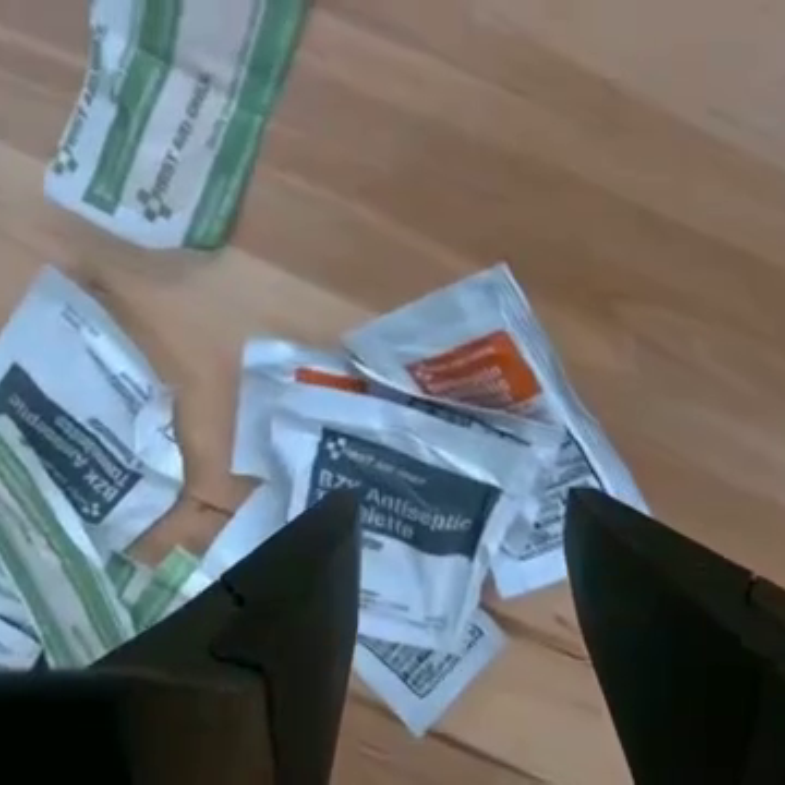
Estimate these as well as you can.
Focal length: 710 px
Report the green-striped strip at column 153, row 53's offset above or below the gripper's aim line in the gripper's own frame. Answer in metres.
up: 0.068m
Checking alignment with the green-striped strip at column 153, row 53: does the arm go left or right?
left
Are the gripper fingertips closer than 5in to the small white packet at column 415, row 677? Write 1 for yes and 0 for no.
1
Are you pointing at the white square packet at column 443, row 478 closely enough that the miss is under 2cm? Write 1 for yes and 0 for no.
1
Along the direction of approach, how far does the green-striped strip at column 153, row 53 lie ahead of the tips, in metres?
around 0.040m
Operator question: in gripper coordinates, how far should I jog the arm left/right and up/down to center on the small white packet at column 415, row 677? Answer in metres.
left: 0.009m, then down: 0.060m
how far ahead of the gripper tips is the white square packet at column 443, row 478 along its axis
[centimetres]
around 2.9cm
